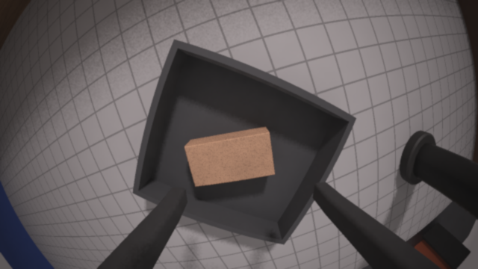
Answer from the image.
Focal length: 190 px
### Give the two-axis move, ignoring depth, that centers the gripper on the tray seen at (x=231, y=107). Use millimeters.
left 14; up 49

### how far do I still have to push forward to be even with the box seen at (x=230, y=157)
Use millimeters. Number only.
68

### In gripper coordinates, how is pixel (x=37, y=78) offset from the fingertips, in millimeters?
left 360; up 121; forward 103

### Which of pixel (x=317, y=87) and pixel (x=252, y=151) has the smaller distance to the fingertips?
pixel (x=252, y=151)

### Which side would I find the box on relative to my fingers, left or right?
left

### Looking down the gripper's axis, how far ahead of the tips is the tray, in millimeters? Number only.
95

